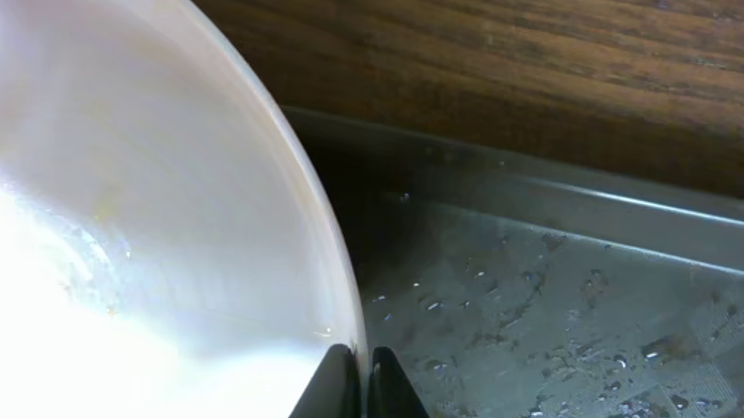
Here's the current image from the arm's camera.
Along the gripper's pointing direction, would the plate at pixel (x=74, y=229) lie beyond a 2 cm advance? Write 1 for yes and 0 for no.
1
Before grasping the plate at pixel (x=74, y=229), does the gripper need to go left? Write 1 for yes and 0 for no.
1
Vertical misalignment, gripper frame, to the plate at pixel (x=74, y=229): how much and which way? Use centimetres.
up: 1.0 cm
